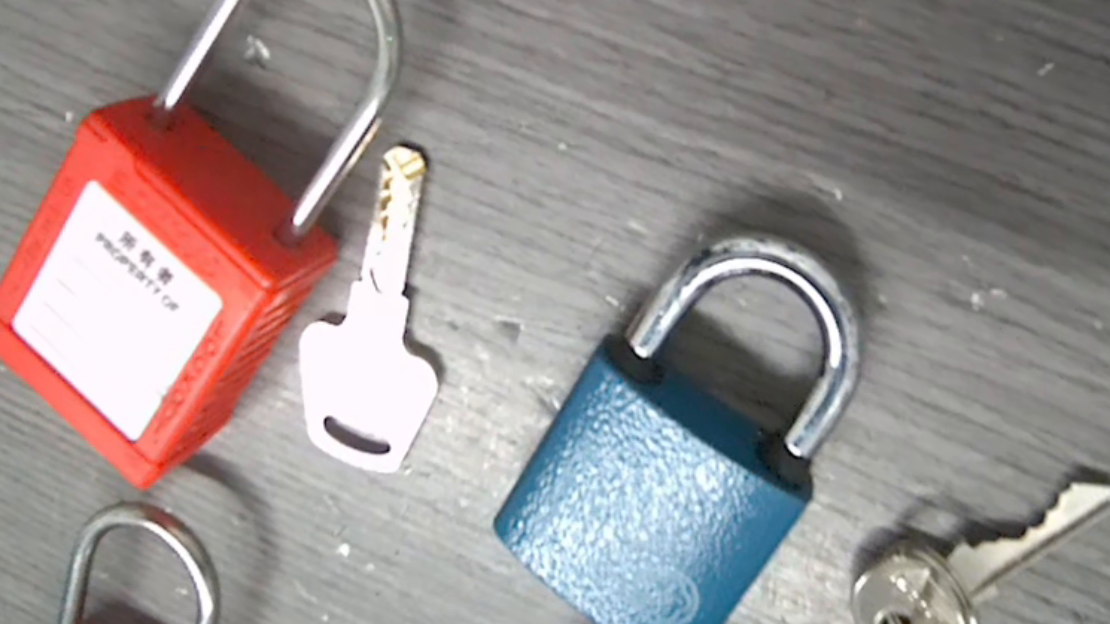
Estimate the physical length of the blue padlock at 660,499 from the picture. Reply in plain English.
Around 0.062 metres, longest side.
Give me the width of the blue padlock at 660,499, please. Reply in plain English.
Around 0.037 metres, I'd say.
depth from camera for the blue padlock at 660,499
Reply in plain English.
Estimated at 0.146 metres.
